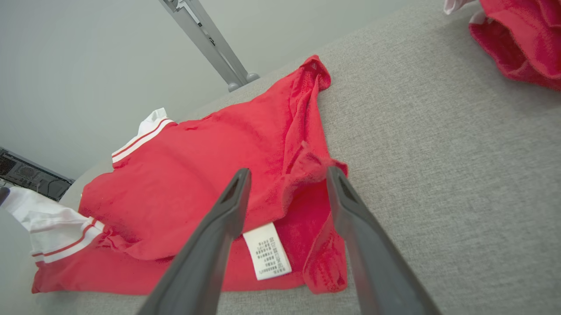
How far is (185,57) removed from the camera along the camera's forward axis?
0.612m

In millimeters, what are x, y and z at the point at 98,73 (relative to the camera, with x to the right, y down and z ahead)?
(-540, -250, 628)

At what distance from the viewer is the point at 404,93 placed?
188 millimetres

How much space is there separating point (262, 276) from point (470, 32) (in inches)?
10.48

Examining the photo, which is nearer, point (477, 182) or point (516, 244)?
point (516, 244)

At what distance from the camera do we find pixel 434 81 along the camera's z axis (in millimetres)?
181

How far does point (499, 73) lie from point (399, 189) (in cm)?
12.4

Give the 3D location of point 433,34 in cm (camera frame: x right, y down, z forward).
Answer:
(15.8, -12.7, 21.5)

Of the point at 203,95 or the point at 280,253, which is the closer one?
the point at 280,253

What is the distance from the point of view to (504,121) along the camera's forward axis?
139 mm

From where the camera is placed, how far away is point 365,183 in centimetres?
15.8

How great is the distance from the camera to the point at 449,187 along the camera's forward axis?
133mm

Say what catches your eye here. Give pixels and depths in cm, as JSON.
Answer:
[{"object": "white care label", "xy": [266, 250], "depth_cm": 14.5}]

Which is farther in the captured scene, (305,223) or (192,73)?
(192,73)

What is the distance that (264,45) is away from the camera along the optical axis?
59.8 cm

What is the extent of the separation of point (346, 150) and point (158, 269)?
8.07 inches

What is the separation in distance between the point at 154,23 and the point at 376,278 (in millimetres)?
699

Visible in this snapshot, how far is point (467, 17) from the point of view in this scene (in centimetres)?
20.8
